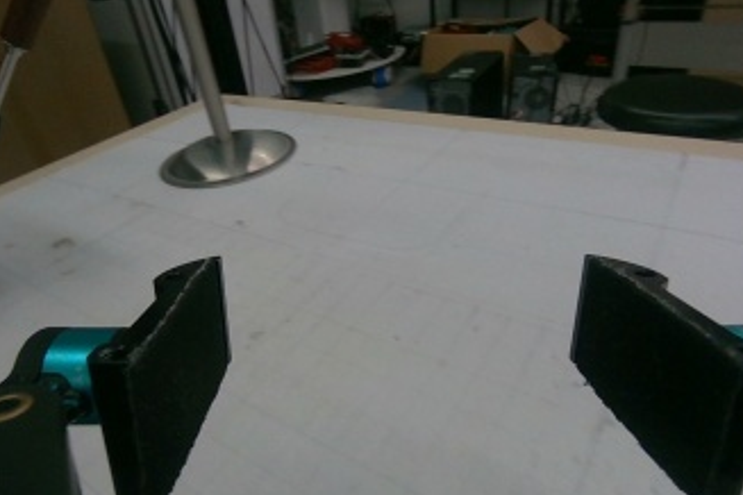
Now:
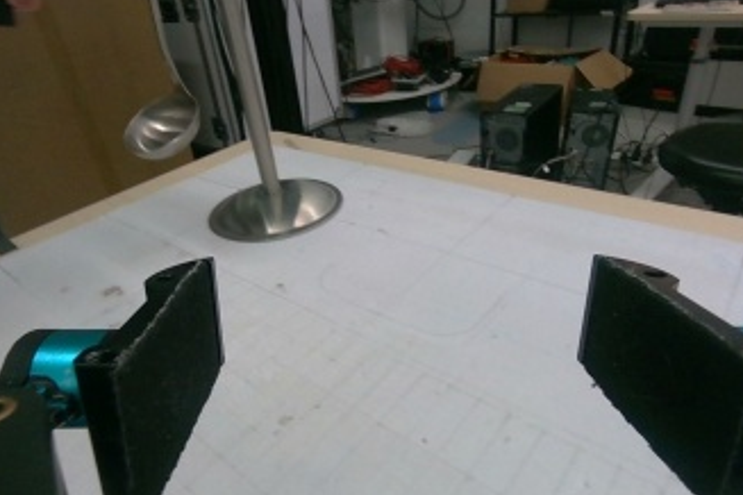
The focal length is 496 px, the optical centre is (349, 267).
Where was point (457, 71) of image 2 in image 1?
[401, 46]
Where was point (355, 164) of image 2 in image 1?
[306, 114]
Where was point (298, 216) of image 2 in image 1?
[252, 162]
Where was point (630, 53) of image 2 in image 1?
[565, 21]
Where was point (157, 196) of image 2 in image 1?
[102, 156]
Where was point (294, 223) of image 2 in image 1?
[247, 168]
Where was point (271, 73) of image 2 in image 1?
[212, 45]
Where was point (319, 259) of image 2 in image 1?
[277, 197]
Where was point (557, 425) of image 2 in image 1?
[522, 312]
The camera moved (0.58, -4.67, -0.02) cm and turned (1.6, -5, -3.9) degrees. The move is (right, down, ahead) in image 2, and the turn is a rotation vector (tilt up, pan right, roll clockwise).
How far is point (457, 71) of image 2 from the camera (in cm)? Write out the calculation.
Match in image 1: (401, 46)
Lens distortion: small
Without the rotation = (401, 46) rotated by (-1.6, 5, 3.9) degrees = (459, 65)
Parallax in y = 65 − 71 = -6 px, too small to triangulate
Estimated depth ≈ 331.4 cm
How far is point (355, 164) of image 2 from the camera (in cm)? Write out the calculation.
Match in image 1: (306, 114)
Lens distortion: small
Without the rotation = (306, 114) rotated by (-1.6, 5, 3.9) degrees = (359, 128)
Parallax in y = 128 − 164 = -36 px
Pixels from centre = 128 − 267 = -139 px
Depth = (focal length × move down − pixels from centre × move ahead) / parallax = (496 × (-4.67) − (-139) × (-0.02)) / (-36) = (-2316.32 − 2.78) / (-36) = -2319.1 / (-36) = 64.4 cm
